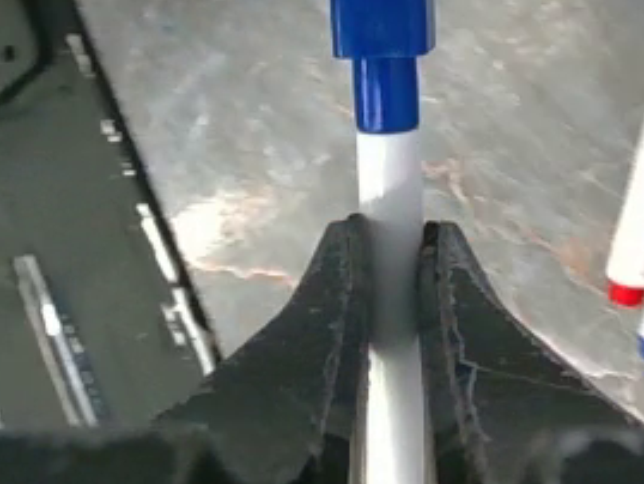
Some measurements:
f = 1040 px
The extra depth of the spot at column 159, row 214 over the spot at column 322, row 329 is 276 mm.
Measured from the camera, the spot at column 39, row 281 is 410 mm away.
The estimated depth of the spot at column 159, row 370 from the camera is 386 mm.
